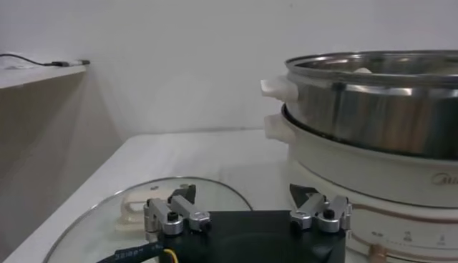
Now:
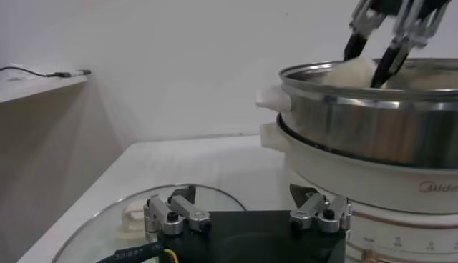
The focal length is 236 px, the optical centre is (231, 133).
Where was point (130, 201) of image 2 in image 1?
[130, 192]
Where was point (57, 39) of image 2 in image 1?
[56, 28]
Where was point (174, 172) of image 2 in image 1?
[175, 165]
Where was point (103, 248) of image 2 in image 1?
[101, 240]
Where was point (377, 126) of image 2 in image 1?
[389, 115]
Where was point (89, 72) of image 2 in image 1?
[88, 62]
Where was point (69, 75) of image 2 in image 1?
[67, 64]
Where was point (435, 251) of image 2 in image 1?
[446, 246]
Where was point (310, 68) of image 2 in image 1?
[315, 58]
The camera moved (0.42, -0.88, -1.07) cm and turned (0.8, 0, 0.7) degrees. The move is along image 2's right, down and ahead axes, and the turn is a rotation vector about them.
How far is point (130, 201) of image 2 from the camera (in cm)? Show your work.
In image 1: (130, 192)
Lens distortion: small
With the camera's turn undone = (130, 192) rotated by (-0.8, 0, -0.7) degrees = (130, 197)
Disparity in y = 197 - 201 = -4 px, too small to triangulate
Estimated depth ≈ 43.5 cm
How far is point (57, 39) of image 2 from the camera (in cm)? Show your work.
In image 1: (56, 28)
Lens distortion: small
With the camera's turn undone = (56, 28) rotated by (-0.8, 0, -0.7) degrees = (56, 34)
Disparity in y = 34 - 39 = -5 px, too small to triangulate
Estimated depth ≈ 61.4 cm
